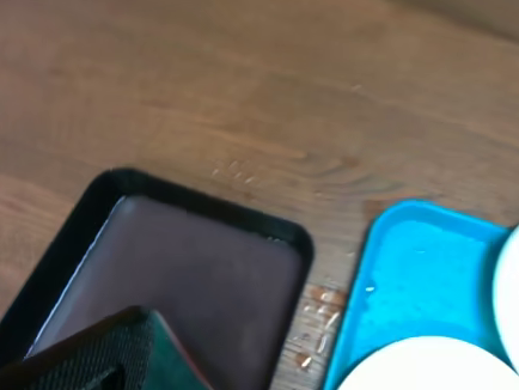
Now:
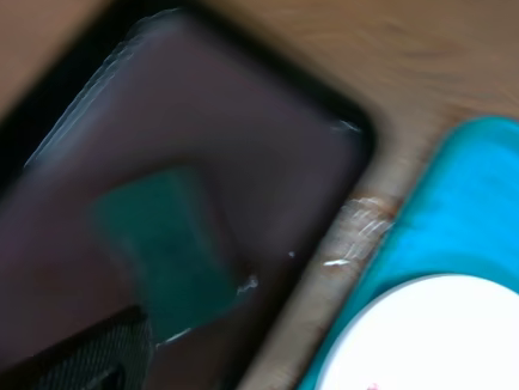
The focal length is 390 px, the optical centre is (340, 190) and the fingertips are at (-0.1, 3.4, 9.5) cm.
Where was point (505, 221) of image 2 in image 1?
[437, 282]
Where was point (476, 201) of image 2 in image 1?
[408, 273]
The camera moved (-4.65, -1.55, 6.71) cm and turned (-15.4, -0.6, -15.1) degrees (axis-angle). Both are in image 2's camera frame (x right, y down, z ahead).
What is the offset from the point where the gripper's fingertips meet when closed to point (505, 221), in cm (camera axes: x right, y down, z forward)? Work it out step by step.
Same point in image 1: (437, 282)
Lens distortion: small
Corrected for the turn = (437, 282) rotated by (15.4, 0.6, 15.1) degrees = (425, 199)
Disparity in x = 425 - 505 = -80 px
Pixels from centre = 425 - 340 = 85 px
Depth = (focal length * move right - pixels from centre * move ahead) / disparity = (390 * (-4.65) - 85 * 6.71) / (-80) = (-1813.5 - 570.35) / (-80) = -2383.85 / (-80) = 29.8 cm
Right of the camera = (x - centre x) * depth / focal length = (505 - 340) * 29.8 / 390 = 12.6 cm
Down from the camera = (y - centre y) * depth / focal length = (221 - 190) * 29.8 / 390 = 2.4 cm
Offset = (right, down, depth) - fingertips = (12.6, 2.4, 29.8) - (-0.1, 3.4, 9.5) = (12.7, -1.0, 20.3) cm
Between the fingers? no
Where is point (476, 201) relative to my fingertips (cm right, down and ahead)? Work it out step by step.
Same point in image 1: (408, 273)
Lens distortion: small
Corrected for the turn = (408, 273) rotated by (15.4, 0.6, 15.1) degrees = (401, 183)
Disparity in x = 401 - 476 = -75 px
Pixels from centre = 401 - 340 = 61 px
Depth = (focal length * move right - pixels from centre * move ahead) / disparity = (390 * (-4.65) - 61 * 6.71) / (-75) = (-1813.5 - 409.31) / (-75) = -2222.81 / (-75) = 29.6 cm
Right of the camera = (x - centre x) * depth / focal length = (476 - 340) * 29.6 / 390 = 10.3 cm
Down from the camera = (y - centre y) * depth / focal length = (201 - 190) * 29.6 / 390 = 0.8 cm
Offset = (right, down, depth) - fingertips = (10.3, 0.8, 29.6) - (-0.1, 3.4, 9.5) = (10.4, -2.6, 20.1) cm
Between the fingers? no
